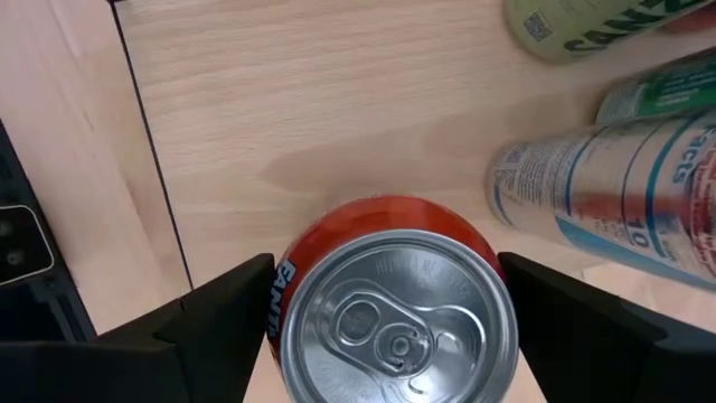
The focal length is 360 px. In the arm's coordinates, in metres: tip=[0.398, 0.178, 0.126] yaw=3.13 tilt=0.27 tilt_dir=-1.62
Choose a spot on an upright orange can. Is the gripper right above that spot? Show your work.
Upright orange can: pixel (385, 308)
Spot straight below the gripper: (390, 265)
Offset right in the picture: about -0.004 m
Offset up in the picture: about -0.003 m
Picture right, in the arm's axes = (cos(yaw), sin(yaw)) = (cos(3.13), sin(3.13)) = (-1.000, 0.012)
Picture up, in the arm's axes = (-sin(yaw), cos(yaw)) = (-0.012, -1.000)
Move = offset right * picture right + offset up * picture up = -0.004 * (-1.000, 0.012) + (-0.003) * (-0.012, -1.000) = (0.004, 0.003) m
New position = tip + move = (0.398, 0.178) + (0.004, 0.003) = (0.402, 0.181) m
Length of the move = sqrt(0.004^2 + 0.003^2) = 0.005 m
Lined up (within 0.02 m)? 0.005 < 0.02, so yes
